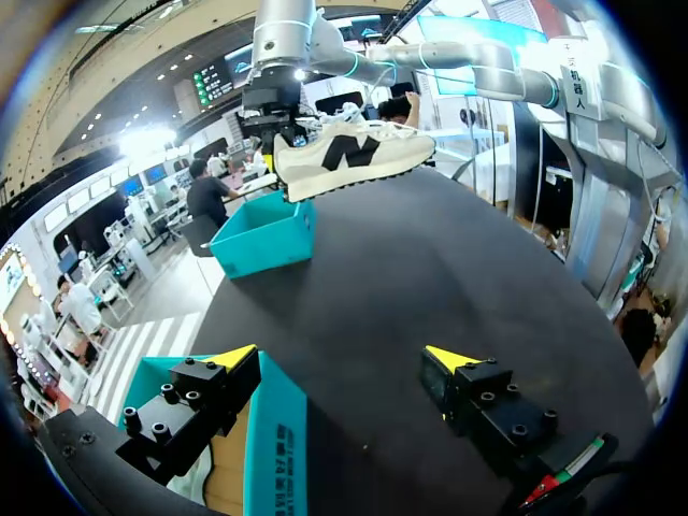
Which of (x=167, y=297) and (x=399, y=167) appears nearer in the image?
(x=399, y=167)

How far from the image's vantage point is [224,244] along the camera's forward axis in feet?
2.010

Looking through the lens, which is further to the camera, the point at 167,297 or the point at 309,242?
the point at 167,297

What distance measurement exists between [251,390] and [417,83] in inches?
249.49

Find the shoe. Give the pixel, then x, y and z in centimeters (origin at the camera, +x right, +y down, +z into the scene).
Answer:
(356, 155), at (2.3, -17.0, 33.0)

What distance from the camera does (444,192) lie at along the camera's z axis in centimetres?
82.3

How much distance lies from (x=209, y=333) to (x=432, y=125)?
18.859 ft

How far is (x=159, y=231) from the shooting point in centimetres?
428.0

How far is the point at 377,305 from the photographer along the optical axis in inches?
18.08

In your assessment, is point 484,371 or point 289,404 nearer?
point 484,371

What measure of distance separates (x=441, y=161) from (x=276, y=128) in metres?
4.195

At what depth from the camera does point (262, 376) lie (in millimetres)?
229

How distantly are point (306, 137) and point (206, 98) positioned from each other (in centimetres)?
765.0

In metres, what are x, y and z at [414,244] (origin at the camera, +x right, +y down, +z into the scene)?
(0.197, -0.051, 0.597)

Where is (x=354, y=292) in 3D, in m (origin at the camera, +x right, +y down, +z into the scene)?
(0.028, 0.067, 0.508)

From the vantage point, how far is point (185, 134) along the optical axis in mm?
5120

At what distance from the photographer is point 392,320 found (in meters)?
0.418

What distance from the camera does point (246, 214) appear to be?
921 millimetres
